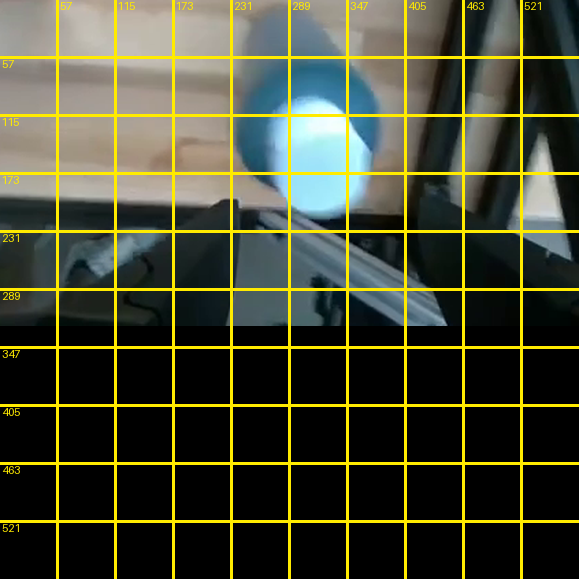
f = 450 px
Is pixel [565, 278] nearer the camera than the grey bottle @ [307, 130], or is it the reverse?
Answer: Depth-wise, of pixel [565, 278] and the grey bottle @ [307, 130], the nearer is pixel [565, 278].
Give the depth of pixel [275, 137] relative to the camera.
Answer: Pixel [275, 137] appears at a camera distance of 129 mm.
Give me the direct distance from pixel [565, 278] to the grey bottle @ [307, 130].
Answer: The direct distance between pixel [565, 278] and the grey bottle @ [307, 130] works out to 72 mm.
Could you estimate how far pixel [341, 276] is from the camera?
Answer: Pixel [341, 276] lies at roughly 287 mm from the camera.
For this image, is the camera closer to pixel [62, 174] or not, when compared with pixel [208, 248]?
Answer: No
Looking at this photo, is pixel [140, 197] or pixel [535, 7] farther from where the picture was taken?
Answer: Depth comparison of pixel [140, 197] and pixel [535, 7]: the farther is pixel [140, 197].
